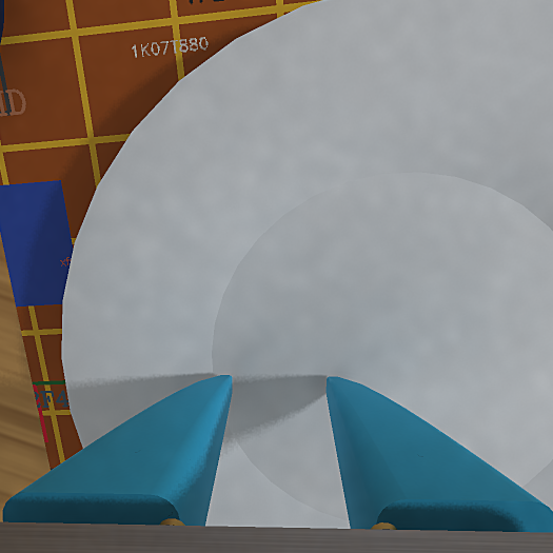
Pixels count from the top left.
**what's the real distance the spot at pixel (32, 337) to the plate at (344, 242)
No need to be exact.**
0.13 m.

**The spot at pixel (51, 417) is it farther from camera than the spot at pixel (137, 25)? (Y/N)**
Y.

**Guess how far the spot at pixel (272, 289) is from the lens. No need to be exact.**
0.14 m.

**Determine whether the spot at pixel (458, 230) is positioned at a distance of less than 0.086 m from the camera. (Y/N)**
N.

**The plate at (344, 242) is how far from the camera? No need to be exact.**
0.13 m.

**The spot at pixel (92, 111) to the spot at pixel (137, 25), how far? No need to be exact.**
0.03 m.

**whether the spot at pixel (32, 337) is farther from the viewer than the spot at pixel (28, 55)
(Y/N)**
Y.

